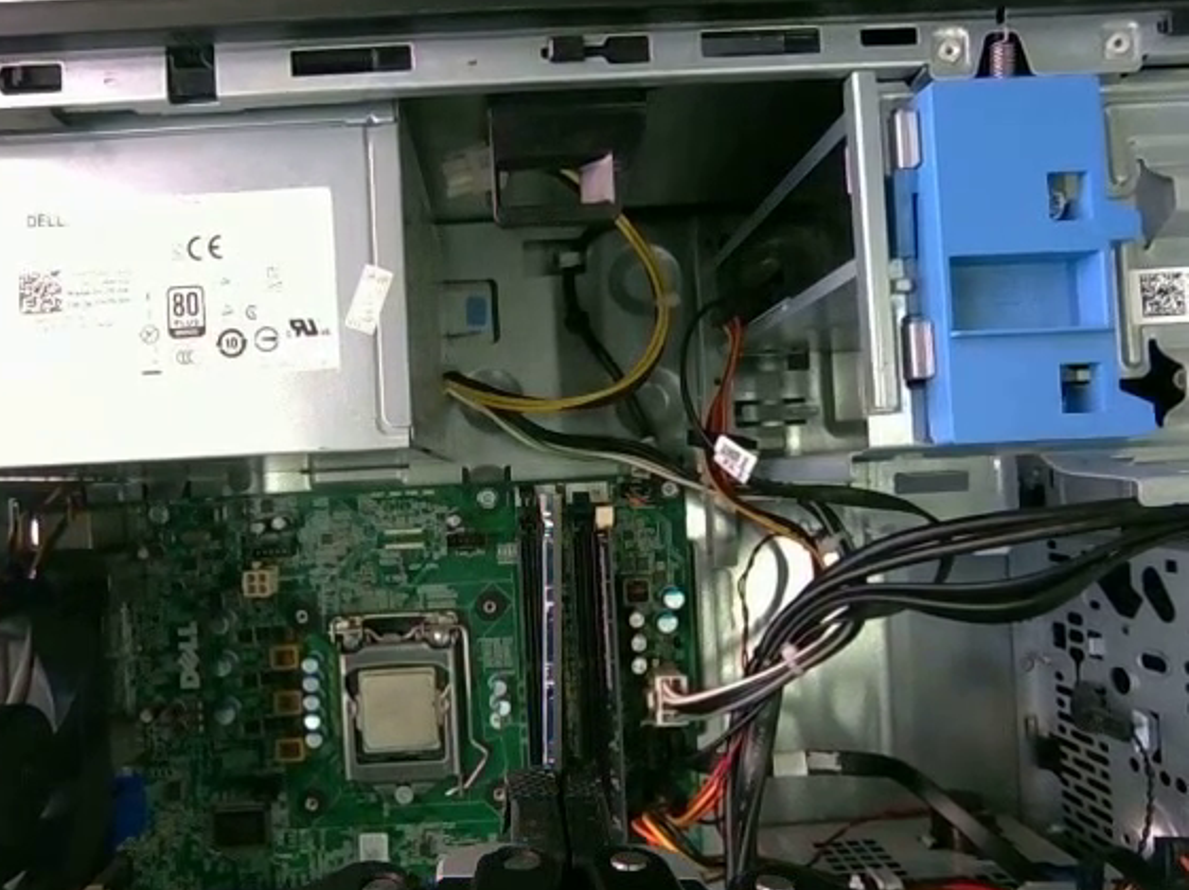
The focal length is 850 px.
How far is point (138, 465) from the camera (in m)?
0.201
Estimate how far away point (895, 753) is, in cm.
35.0
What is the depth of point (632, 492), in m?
0.333
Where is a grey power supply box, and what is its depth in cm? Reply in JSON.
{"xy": [179, 289], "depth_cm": 19.5}
